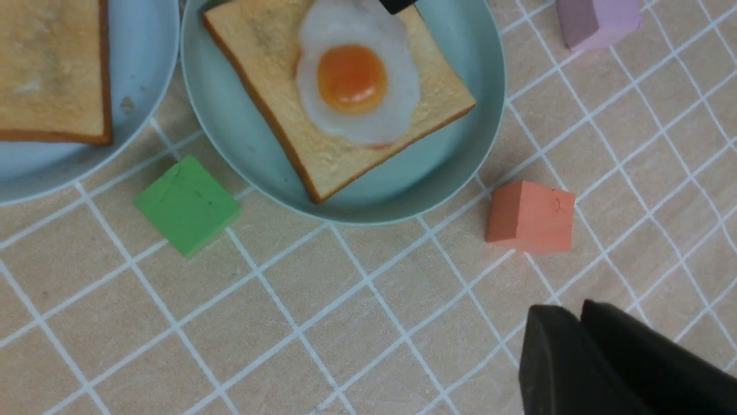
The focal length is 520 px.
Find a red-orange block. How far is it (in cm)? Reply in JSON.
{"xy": [531, 215], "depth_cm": 29.7}
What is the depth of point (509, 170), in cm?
33.6
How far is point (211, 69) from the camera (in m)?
0.285
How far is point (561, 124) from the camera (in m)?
0.350
